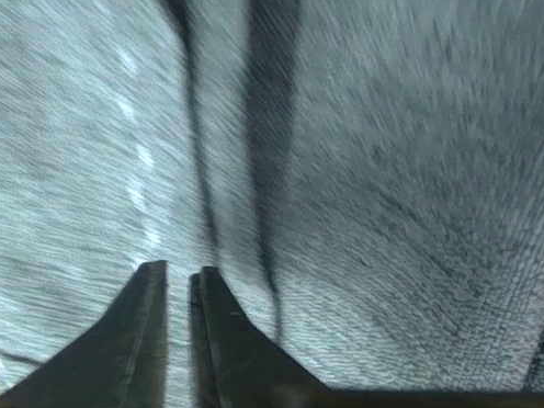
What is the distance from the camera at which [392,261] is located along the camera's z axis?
0.14 meters

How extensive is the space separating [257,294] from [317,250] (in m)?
0.02

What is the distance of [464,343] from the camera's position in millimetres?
143

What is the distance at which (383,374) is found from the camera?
15.6cm

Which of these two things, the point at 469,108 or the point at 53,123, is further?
the point at 53,123

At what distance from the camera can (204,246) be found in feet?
0.53

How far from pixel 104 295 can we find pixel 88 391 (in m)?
0.11

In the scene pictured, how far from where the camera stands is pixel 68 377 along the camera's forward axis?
8.4 cm

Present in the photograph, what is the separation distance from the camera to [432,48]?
12.0cm

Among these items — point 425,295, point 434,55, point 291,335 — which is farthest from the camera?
point 291,335

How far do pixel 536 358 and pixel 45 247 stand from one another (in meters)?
0.12

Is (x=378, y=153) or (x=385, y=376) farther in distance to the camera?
(x=385, y=376)

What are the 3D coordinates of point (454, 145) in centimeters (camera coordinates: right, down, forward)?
(3.1, -1.0, 12.6)

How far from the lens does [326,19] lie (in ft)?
0.41

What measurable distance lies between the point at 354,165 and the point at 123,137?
5.4 centimetres

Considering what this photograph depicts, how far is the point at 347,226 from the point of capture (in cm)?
14.5

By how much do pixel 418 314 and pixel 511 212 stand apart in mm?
30

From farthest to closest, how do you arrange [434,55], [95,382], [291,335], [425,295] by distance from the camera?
[291,335] > [425,295] > [434,55] > [95,382]

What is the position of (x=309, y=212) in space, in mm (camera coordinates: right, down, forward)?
(7, 2, 147)

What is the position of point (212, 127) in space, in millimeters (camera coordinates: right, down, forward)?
(-13, -16, 147)

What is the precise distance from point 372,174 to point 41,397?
7.9 centimetres

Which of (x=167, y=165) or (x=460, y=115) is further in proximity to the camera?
(x=167, y=165)

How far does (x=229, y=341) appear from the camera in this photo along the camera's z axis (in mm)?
99
